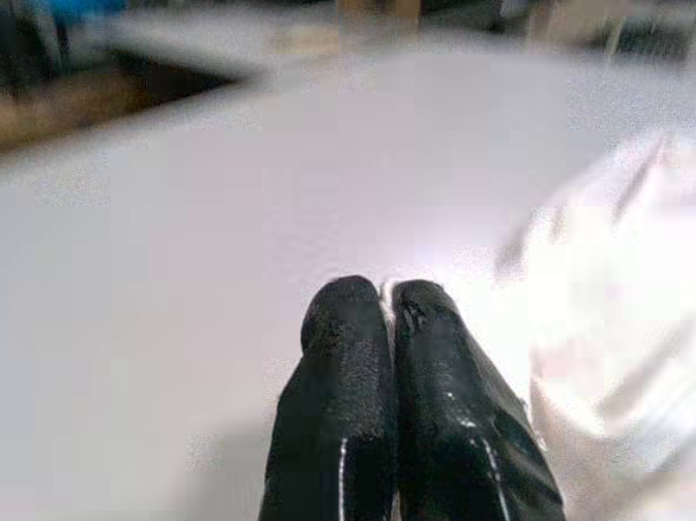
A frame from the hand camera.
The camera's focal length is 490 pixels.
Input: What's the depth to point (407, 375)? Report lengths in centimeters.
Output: About 6.8cm
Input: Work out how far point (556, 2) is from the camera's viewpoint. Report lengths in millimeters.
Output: About 1030mm
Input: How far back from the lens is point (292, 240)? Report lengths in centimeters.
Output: About 34.1cm
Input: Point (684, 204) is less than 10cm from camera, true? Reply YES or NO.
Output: NO
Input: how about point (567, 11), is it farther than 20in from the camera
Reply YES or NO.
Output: YES
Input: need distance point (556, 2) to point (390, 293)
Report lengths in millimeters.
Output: About 1176mm
